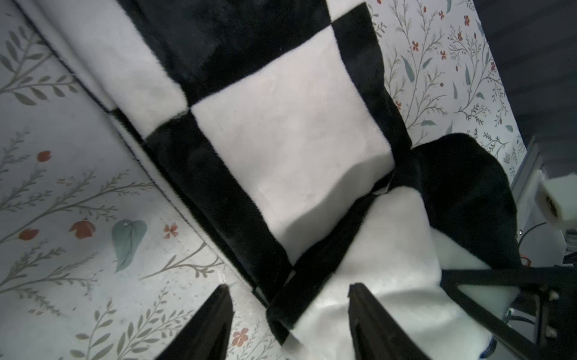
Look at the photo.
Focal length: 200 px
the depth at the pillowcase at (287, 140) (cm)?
I'd say 17.8 cm.
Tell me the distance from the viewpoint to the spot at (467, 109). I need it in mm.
It's roughly 310 mm from the lens.
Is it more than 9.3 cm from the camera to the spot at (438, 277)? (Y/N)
Y
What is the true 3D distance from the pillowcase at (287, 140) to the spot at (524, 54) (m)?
Straight line: 0.478 m.
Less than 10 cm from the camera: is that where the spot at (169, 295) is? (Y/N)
N
